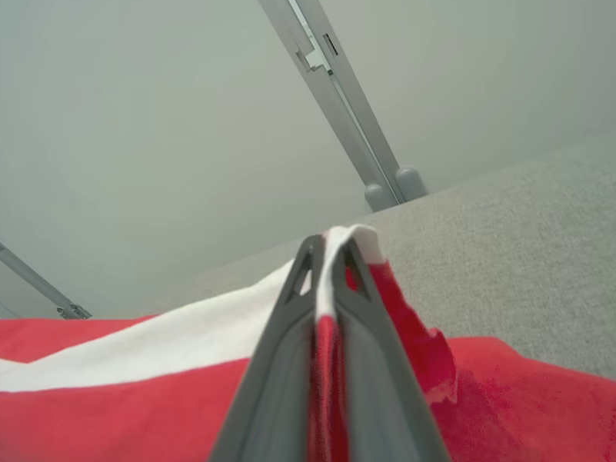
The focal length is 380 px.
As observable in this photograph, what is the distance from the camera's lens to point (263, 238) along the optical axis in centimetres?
83.6

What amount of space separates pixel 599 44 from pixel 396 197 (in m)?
0.38

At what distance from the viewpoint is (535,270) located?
0.23 meters

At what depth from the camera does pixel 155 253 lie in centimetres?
93.5

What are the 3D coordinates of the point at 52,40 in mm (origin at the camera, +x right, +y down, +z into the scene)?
(-443, -331, 641)

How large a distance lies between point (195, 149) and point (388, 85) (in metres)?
0.38

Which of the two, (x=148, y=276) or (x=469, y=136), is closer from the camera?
(x=469, y=136)

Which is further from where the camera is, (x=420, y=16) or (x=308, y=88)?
(x=308, y=88)

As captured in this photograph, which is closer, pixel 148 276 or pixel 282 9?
pixel 282 9

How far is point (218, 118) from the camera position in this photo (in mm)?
677

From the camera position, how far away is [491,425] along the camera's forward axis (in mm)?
159

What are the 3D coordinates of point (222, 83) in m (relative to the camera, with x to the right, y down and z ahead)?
(-0.144, -0.250, 0.634)

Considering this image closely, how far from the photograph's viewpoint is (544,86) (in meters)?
0.54

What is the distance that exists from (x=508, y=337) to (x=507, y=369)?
0.151 feet

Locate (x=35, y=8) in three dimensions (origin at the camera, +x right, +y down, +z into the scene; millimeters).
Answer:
(-453, -371, 609)

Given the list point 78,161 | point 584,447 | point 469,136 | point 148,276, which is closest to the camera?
point 584,447

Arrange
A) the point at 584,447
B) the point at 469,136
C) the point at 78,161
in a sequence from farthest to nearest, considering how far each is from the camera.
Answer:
the point at 78,161 > the point at 469,136 > the point at 584,447

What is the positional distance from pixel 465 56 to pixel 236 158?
427 millimetres

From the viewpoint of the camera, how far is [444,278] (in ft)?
0.86

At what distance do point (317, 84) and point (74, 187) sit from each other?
1.986 ft

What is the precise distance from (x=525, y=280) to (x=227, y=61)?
0.55 m

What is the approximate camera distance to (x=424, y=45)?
21.39 inches

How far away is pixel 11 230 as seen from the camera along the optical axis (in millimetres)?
985
